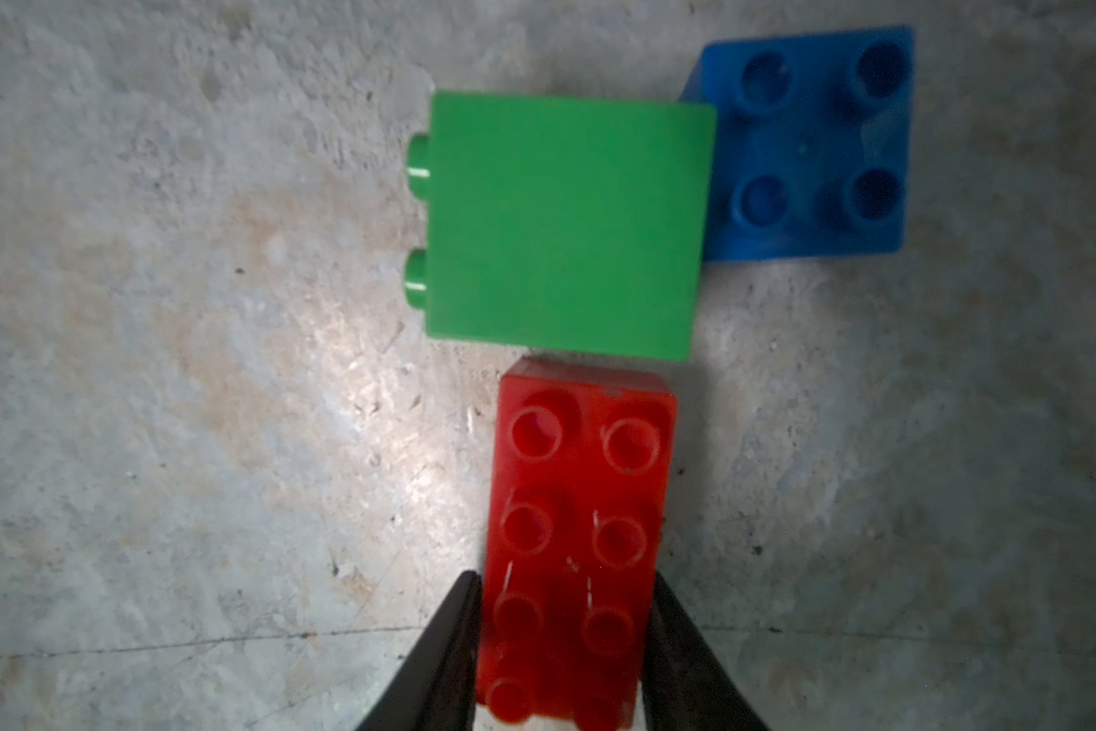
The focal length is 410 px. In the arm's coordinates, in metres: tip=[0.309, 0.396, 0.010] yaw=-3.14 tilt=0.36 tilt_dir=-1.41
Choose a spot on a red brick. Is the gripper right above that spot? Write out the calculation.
Red brick: pixel (578, 504)
Spot straight below the gripper: (552, 594)
Gap right in the image ≈ 0.005 m
Gap up in the image ≈ 0.028 m
Image right, in the arm's axes = (cos(yaw), sin(yaw)) = (cos(-3.14), sin(-3.14)) = (-1.000, -0.002)
Image up, in the arm's axes = (-sin(yaw), cos(yaw)) = (0.002, -1.000)
Move = gap right × image right + gap up × image up = 0.005 × (-1.000, -0.002) + 0.028 × (0.002, -1.000) = (-0.005, -0.028) m
Goal = tip + move = (0.309, 0.396) + (-0.005, -0.028) = (0.304, 0.368) m
Distance to move = √((-0.005)² + (-0.028)²) = 0.028 m
Lined up (within 0.02 m)? 0.028 ≥ 0.02, so no
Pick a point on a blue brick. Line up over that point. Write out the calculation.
Blue brick: pixel (805, 154)
Spot straight below the gripper: (552, 594)
Gap right in the image ≈ 0.040 m
Gap up in the image ≈ 0.084 m
Image right, in the arm's axes = (cos(yaw), sin(yaw)) = (cos(-3.14), sin(-3.14)) = (-1.000, -0.002)
Image up, in the arm's axes = (-sin(yaw), cos(yaw)) = (0.002, -1.000)
Move = gap right × image right + gap up × image up = 0.040 × (-1.000, -0.002) + 0.084 × (0.002, -1.000) = (-0.040, -0.084) m
Goal = tip + move = (0.309, 0.396) + (-0.040, -0.084) = (0.269, 0.312) m
Distance to move = √((-0.040)² + (-0.084)²) = 0.093 m
Lined up to begin with (within 0.02 m)? 0.093 ≥ 0.02, so no
